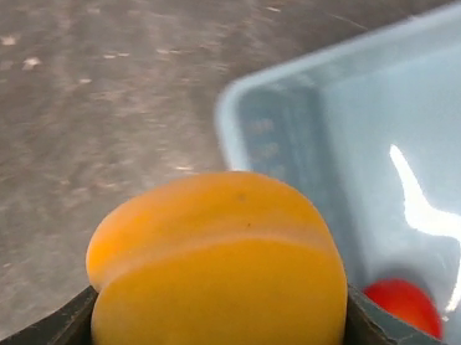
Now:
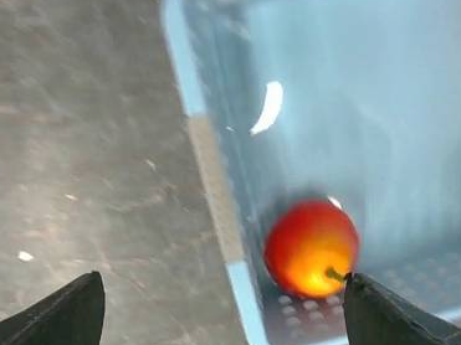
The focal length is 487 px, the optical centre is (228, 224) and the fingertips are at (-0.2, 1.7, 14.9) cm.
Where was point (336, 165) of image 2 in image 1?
[423, 246]
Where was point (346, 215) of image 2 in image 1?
[428, 295]
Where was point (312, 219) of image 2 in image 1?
[389, 295]
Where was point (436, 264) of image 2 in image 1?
out of view
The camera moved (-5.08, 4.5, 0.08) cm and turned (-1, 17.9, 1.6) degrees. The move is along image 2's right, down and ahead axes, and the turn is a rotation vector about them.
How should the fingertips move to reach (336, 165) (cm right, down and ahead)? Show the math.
Match in image 1: (423, 246)
Lens distortion: small
With the camera's turn undone = (423, 246) rotated by (1, -17.9, -1.6) degrees = (262, 233)
Parallax in x = 262 - 336 = -74 px
Pixels from centre = 262 - 228 = 34 px
Depth = (focal length * move right - pixels from centre * move ahead) / parallax = (487 * (-5.08) - 34 * 0.08) / (-74) = (-2473.96 - 2.72) / (-74) = -2476.68 / (-74) = 33.5 cm
Right of the camera = (x - centre x) * depth / focal length = (336 - 228) * 33.5 / 487 = 7.4 cm
Down from the camera = (y - centre y) * depth / focal length = (165 - 224) * 33.5 / 487 = -4.1 cm
From the fingertips = (right, down, depth) - fingertips = (7.4, -4.1, 33.5) - (-0.2, 1.7, 14.9) = (7.6, -5.8, 18.6) cm
Would closing now pinch that exact spot? no
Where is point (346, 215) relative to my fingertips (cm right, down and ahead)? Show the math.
Match in image 1: (428, 295)
Lens distortion: small
With the camera's turn undone = (428, 295) rotated by (1, -17.9, -1.6) degrees = (267, 278)
Parallax in x = 267 - 346 = -79 px
Pixels from centre = 267 - 228 = 39 px
Depth = (focal length * move right - pixels from centre * move ahead) / parallax = (487 * (-5.08) - 39 * 0.08) / (-79) = (-2473.96 - 3.12) / (-79) = -2477.08 / (-79) = 31.4 cm
Right of the camera = (x - centre x) * depth / focal length = (346 - 228) * 31.4 / 487 = 7.6 cm
Down from the camera = (y - centre y) * depth / focal length = (215 - 224) * 31.4 / 487 = -0.6 cm
From the fingertips = (right, down, depth) - fingertips = (7.6, -0.6, 31.4) - (-0.2, 1.7, 14.9) = (7.8, -2.3, 16.5) cm
Would closing now pinch that exact spot? no
